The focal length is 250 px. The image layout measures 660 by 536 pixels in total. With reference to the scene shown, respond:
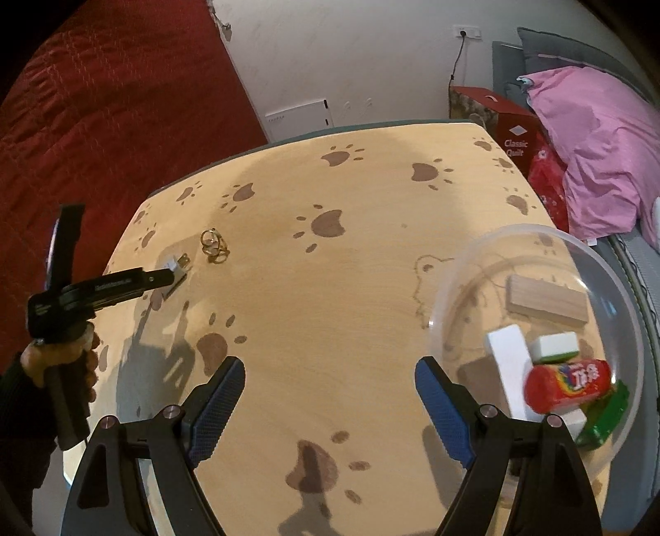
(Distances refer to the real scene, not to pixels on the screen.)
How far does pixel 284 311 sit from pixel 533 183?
1.429 meters

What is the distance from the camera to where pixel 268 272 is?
258 millimetres

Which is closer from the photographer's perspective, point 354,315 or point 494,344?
point 494,344

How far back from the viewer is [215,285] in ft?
0.879

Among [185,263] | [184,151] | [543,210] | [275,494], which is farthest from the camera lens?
[184,151]

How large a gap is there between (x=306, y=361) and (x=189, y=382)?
0.128 m

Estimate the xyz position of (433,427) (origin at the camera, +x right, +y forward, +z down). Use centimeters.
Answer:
(7.3, 15.3, 9.8)

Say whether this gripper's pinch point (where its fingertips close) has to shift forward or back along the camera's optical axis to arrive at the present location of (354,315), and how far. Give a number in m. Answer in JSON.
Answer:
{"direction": "forward", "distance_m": 0.083}

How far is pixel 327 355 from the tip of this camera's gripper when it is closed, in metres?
0.073

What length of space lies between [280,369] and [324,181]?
0.239m

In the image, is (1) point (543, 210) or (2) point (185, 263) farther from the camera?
(2) point (185, 263)

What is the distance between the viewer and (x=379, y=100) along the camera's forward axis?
1209 millimetres

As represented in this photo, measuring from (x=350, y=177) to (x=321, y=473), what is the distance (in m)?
0.321

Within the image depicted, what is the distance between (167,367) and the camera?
230mm

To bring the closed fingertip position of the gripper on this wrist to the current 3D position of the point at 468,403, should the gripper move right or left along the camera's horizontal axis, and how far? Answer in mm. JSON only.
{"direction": "right", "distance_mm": 47}

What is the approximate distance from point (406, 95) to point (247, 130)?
96.5 cm

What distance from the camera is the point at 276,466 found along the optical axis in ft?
0.531

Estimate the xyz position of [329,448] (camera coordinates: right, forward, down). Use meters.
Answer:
(-0.001, 0.162, 0.116)

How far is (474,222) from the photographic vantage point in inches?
9.05

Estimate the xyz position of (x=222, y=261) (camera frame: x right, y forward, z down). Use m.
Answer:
(-0.130, 0.285, -0.035)

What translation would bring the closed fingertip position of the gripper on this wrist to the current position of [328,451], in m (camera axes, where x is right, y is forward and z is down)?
(-0.003, 0.032, 0.082)

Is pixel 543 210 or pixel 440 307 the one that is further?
pixel 543 210

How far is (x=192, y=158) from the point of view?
2.398ft

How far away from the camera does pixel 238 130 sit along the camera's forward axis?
1.071 meters

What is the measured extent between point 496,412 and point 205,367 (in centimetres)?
23.9

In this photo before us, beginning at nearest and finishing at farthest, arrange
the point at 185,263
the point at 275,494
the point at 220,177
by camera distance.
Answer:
the point at 275,494
the point at 185,263
the point at 220,177

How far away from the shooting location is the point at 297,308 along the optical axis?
0.748 feet
